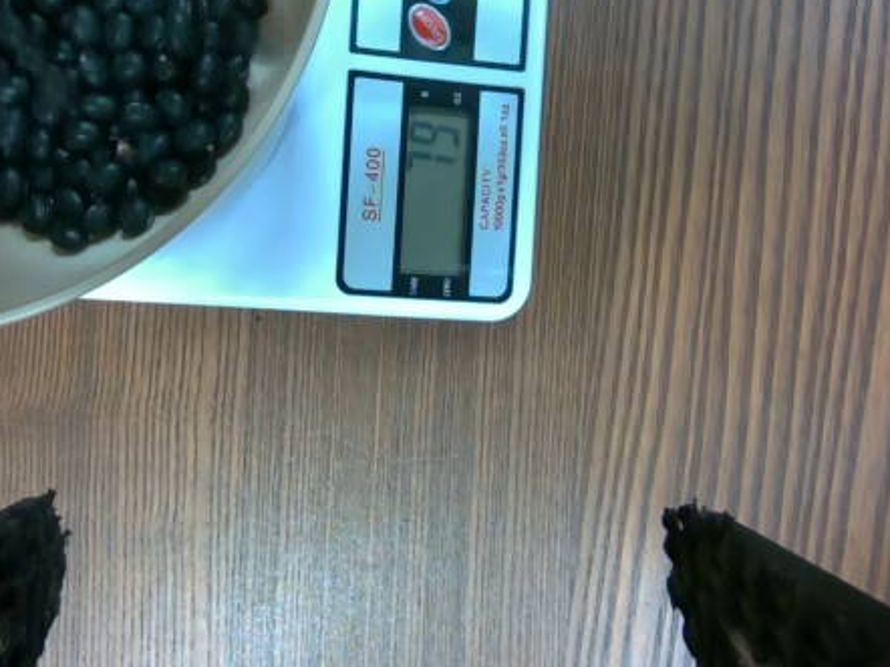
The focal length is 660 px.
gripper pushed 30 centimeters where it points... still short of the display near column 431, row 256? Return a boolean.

false

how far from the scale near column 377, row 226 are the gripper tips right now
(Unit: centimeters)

roughly 12 centimeters

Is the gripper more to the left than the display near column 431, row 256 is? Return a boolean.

true

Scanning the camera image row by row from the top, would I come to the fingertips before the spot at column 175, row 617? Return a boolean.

true

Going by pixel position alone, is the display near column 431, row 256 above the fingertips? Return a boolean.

true

